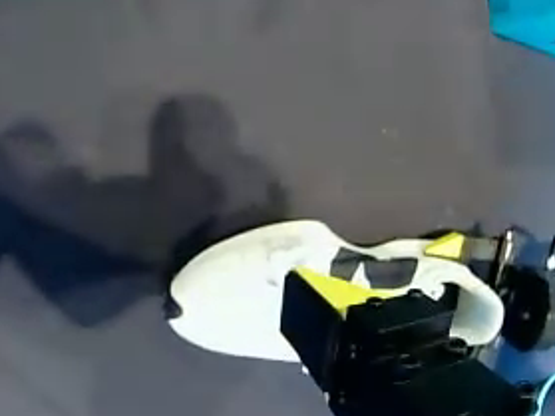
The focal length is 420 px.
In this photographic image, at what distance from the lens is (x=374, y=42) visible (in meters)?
0.373

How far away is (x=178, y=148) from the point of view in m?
0.335

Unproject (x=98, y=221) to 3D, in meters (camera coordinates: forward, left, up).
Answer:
(0.327, 0.146, -0.015)

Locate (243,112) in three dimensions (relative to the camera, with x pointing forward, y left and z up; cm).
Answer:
(34.6, 2.8, 7.9)

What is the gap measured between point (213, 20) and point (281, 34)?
0.061 metres

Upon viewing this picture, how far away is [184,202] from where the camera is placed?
1.132ft

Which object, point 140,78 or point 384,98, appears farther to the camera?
point 384,98

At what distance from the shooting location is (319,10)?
1.153 ft

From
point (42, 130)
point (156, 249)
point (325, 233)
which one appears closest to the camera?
point (42, 130)

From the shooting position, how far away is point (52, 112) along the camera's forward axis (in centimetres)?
29.9

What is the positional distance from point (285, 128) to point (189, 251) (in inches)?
5.21

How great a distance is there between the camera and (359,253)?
363mm

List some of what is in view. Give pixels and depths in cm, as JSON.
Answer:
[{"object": "shoe", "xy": [249, 295], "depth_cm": 31.1}]

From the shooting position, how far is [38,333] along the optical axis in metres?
0.330

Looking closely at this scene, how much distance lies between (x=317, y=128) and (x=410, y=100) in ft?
0.349

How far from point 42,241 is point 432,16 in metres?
0.433

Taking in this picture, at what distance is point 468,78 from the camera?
41.3 centimetres
